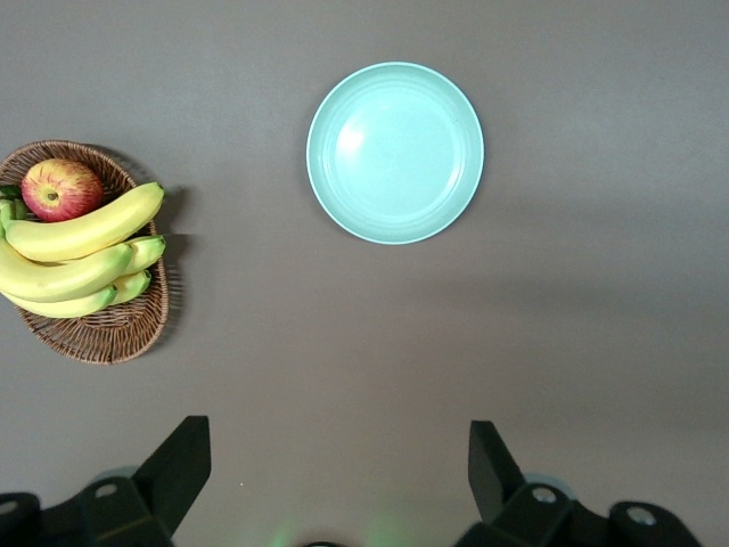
<question>Is the gripper currently to the right of the plate at [395, 141], so that it must move left? Answer in JSON.</question>
<answer>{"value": false}</answer>
<question>Quick check: fingertips to the plate at [395, 141], along the approach axis, how far (m)? Answer in JSON.</question>
<answer>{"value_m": 0.362}</answer>
